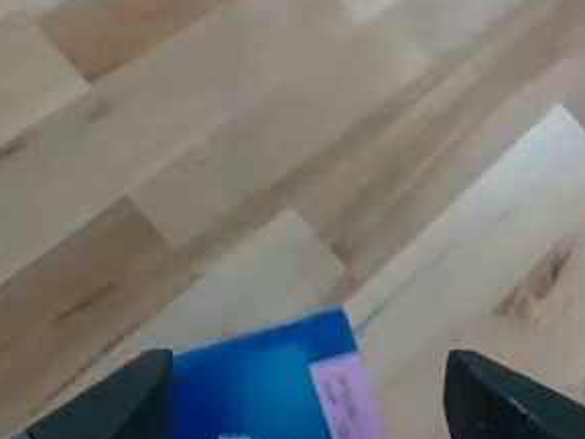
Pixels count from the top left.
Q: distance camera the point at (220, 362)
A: I'd estimate 12 cm.
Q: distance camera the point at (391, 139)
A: I'd estimate 30 cm.
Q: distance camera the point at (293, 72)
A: I'd estimate 29 cm.
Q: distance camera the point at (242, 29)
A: I'd estimate 30 cm.
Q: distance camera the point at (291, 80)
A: I'd estimate 29 cm.
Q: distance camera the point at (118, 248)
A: I'd estimate 25 cm.
